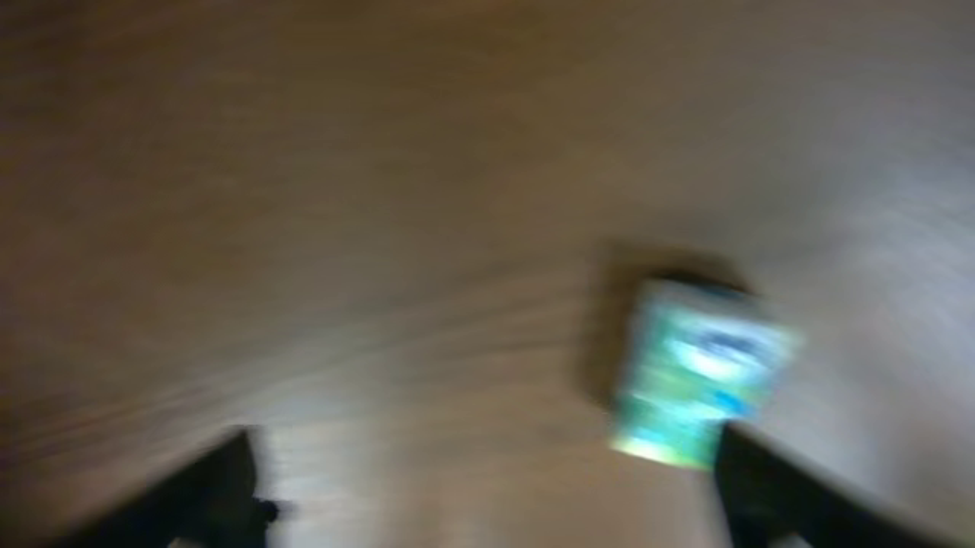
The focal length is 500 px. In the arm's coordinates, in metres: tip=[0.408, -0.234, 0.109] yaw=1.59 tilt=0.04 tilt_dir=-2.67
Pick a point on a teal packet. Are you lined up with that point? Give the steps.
Teal packet: pixel (712, 349)
Going straight down, the gripper lands at: (492, 241)
Gap right in the picture ≈ 0.080 m
Gap up in the picture ≈ -0.028 m
Picture right, in the arm's axes = (cos(yaw), sin(yaw)) = (cos(1.59), sin(1.59)) = (-0.019, 1.000)
Picture up, in the arm's axes = (-sin(yaw), cos(yaw)) = (-1.000, -0.019)
Move = gap right × picture right + gap up × picture up = 0.080 × (-0.019, 1.000) + (-0.028) × (-1.000, -0.019) = (0.026, 0.081) m
Goal = tip + move = (0.408, -0.234) + (0.026, 0.081) = (0.434, -0.153) m
Length of the move = √(0.026² + 0.081²) = 0.085 m
Lined up (within 0.02 m)? 0.085 ≥ 0.02, so no
